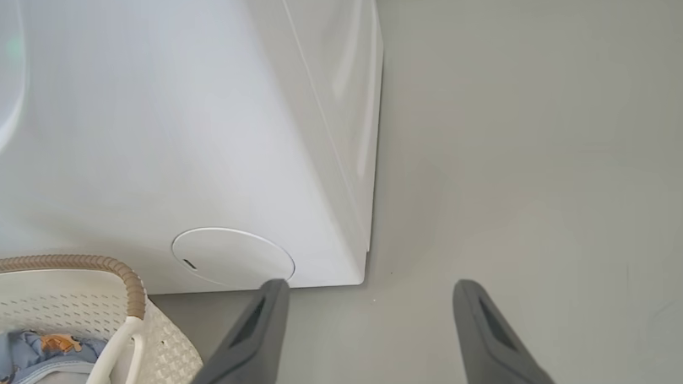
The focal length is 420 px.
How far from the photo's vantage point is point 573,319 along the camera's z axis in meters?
0.34

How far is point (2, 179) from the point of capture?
313mm

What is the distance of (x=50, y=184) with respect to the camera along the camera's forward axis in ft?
1.02

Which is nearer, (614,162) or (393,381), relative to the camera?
(393,381)

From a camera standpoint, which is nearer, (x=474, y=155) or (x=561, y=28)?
(x=474, y=155)

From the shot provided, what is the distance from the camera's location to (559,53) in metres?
0.58

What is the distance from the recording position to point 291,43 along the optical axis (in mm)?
258

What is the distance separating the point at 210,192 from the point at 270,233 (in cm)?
6.1

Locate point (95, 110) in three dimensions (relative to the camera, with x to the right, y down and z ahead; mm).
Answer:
(-144, -48, 251)

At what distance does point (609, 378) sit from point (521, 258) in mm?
124

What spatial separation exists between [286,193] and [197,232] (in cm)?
10.1

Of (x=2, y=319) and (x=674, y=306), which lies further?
(x=2, y=319)

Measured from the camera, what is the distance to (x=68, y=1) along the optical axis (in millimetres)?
198

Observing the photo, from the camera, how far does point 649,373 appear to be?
29.5 cm

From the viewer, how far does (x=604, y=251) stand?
370 millimetres

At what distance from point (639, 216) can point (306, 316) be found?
33.9cm

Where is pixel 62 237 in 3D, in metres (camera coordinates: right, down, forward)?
(-0.249, 0.041, 0.372)

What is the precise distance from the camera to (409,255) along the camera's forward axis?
0.42 meters

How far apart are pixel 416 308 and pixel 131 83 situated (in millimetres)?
291

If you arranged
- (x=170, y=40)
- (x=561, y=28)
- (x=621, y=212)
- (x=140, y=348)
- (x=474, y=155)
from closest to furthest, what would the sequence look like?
1. (x=170, y=40)
2. (x=140, y=348)
3. (x=621, y=212)
4. (x=474, y=155)
5. (x=561, y=28)

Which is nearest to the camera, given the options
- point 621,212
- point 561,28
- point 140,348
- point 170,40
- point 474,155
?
point 170,40

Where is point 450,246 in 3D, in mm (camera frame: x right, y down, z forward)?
(112, 57, 416)

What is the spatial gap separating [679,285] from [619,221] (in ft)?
0.25
